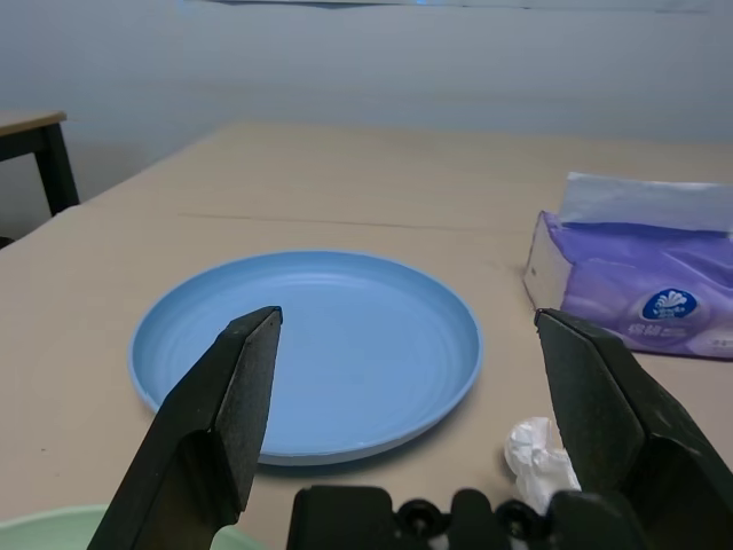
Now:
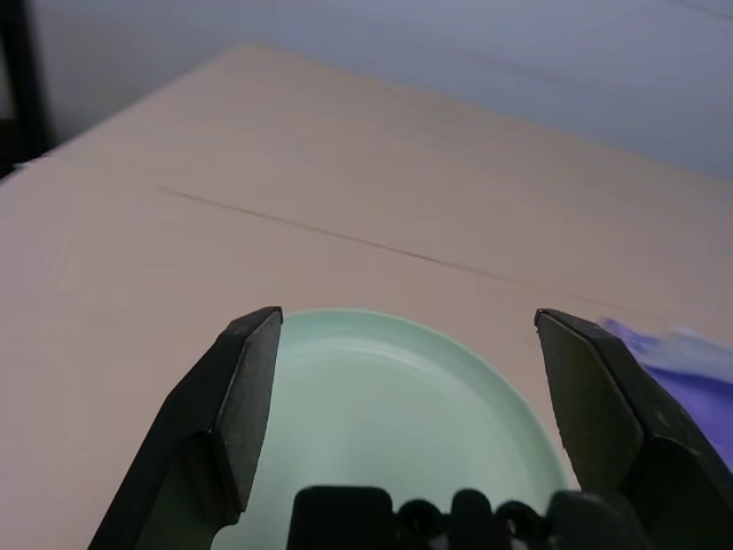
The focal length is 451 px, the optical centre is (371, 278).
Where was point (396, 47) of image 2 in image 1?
[374, 104]
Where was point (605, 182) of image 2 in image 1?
[578, 160]
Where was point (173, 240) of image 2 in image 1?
[178, 240]
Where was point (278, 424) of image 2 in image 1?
hidden
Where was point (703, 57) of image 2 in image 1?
[654, 48]
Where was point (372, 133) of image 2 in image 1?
[352, 159]
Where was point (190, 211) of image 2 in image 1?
[192, 223]
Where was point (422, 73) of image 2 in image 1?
[401, 122]
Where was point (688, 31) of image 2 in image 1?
[632, 30]
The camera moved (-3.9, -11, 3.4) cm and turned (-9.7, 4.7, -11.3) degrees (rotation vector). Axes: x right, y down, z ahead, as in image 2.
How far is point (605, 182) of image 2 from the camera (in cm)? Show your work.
Same point in image 1: (578, 160)
Lens distortion: small
Without the rotation = (578, 160) rotated by (9.7, -4.7, 11.3) degrees = (571, 122)
Shift in y = 122 - 182 = -60 px
Pixels from centre = 122 - 278 = -156 px
Depth = (focal length * move down - pixels from centre * move ahead) / shift = (451 * (-11) - (-156) * 3.4) / (-60) = (-4961 - (-530.4)) / (-60) = -4430.6 / (-60) = 73.8 cm
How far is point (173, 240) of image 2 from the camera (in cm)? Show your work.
Same point in image 1: (178, 240)
Lens distortion: small
Without the rotation = (178, 240) rotated by (9.7, -4.7, 11.3) degrees = (145, 114)
Shift in y = 114 - 240 = -126 px
Pixels from centre = 114 - 278 = -164 px
Depth = (focal length * move down - pixels from centre * move ahead) / shift = (451 * (-11) - (-164) * 3.4) / (-126) = (-4961 - (-557.6)) / (-126) = -4403.4 / (-126) = 34.9 cm
